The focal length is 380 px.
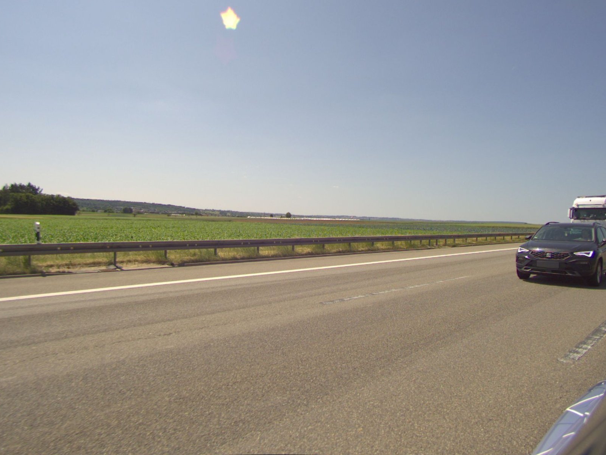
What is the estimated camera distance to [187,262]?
41.3ft

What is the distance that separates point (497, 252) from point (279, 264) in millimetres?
13515

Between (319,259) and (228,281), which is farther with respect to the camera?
(319,259)

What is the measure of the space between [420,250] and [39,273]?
18.1 m

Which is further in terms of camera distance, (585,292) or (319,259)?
(319,259)

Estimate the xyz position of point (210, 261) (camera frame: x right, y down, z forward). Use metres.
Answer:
(-3.27, 1.17, 13.14)

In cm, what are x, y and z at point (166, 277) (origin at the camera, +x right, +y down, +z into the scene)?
(-364, 128, 975)

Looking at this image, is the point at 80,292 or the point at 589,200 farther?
the point at 589,200

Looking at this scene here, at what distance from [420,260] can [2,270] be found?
46.8 ft

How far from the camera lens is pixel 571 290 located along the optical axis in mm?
8982

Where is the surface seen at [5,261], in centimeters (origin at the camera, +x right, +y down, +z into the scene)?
(-820, 89, 982)

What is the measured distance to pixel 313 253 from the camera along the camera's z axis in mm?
16887

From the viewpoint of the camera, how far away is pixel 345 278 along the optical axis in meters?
10.4

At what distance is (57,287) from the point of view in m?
8.01

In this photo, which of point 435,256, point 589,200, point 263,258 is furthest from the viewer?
point 589,200

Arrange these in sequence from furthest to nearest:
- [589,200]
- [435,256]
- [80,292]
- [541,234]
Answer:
[589,200]
[435,256]
[541,234]
[80,292]

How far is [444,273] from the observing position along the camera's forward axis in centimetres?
1167

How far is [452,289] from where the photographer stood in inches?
349

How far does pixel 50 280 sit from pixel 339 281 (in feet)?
23.6

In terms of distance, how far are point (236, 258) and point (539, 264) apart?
31.2 feet

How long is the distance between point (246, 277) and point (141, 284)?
2701 millimetres

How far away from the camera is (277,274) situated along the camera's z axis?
10.9 meters

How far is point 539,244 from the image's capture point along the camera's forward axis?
10721 mm
